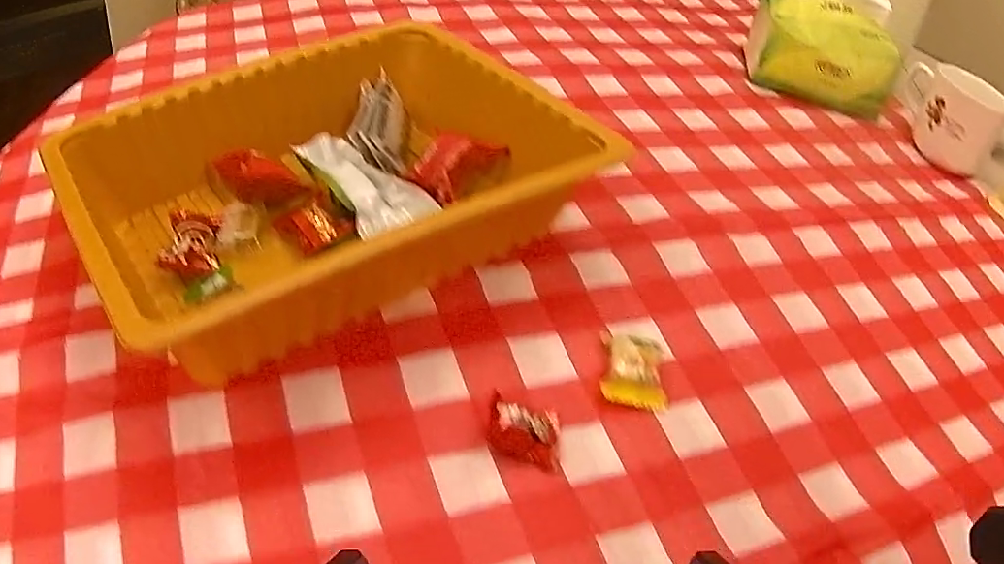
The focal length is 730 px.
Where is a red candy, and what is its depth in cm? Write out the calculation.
Location: (523, 430)
Edges: (489, 421), (558, 447)
Apparent span = sqrt((558 - 489)^2 + (447 - 421)^2) = 74 px
True span: about 3.3 cm
Distance = focal length * true span / apparent span = 730 * 3.3 / 74 = 32.6 cm
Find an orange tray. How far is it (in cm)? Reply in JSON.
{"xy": [548, 109], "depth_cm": 40.0}
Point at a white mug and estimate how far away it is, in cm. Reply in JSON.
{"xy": [961, 119], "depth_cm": 53.8}
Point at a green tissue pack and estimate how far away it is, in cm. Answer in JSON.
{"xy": [825, 48], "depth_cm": 57.0}
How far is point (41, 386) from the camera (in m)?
0.301
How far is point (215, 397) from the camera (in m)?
0.313
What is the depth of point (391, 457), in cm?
31.1
